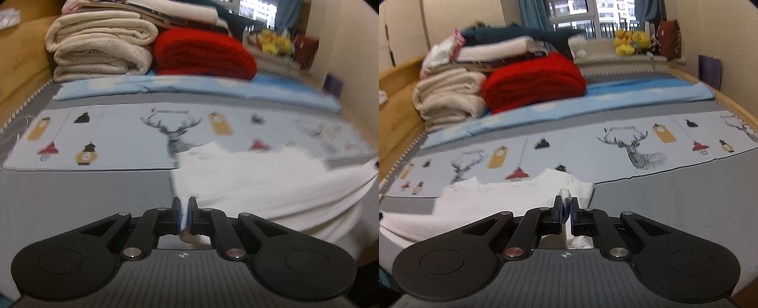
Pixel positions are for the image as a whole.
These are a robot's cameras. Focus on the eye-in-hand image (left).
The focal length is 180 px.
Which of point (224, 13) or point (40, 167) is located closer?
point (40, 167)

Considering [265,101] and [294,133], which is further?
[265,101]

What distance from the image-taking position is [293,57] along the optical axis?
130.2 centimetres

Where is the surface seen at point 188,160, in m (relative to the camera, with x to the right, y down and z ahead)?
(0.009, 0.004, 0.402)

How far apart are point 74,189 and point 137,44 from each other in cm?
72.2

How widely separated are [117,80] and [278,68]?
4.659 ft

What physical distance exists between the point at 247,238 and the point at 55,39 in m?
1.100

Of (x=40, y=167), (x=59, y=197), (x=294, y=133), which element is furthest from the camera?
(x=294, y=133)

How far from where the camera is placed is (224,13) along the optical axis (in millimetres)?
753

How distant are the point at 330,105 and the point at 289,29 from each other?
1293 millimetres

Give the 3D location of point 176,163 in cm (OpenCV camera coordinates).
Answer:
(-1.9, 1.2, 40.8)

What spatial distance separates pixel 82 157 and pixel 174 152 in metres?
0.235

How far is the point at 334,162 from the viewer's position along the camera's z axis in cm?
48.8

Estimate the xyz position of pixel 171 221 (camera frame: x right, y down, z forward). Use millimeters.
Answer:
(-7, 37, 100)

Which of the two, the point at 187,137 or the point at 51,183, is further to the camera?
the point at 187,137

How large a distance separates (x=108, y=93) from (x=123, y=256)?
709 mm

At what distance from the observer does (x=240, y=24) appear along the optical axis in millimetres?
791

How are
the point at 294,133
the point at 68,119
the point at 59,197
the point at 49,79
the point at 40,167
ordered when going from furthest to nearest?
the point at 49,79, the point at 294,133, the point at 68,119, the point at 40,167, the point at 59,197

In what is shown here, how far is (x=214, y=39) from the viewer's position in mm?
703

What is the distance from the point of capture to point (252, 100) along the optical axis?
0.742 meters

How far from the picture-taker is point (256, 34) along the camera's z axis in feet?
4.755

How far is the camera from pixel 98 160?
0.387 meters

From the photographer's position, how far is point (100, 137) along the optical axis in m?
0.445
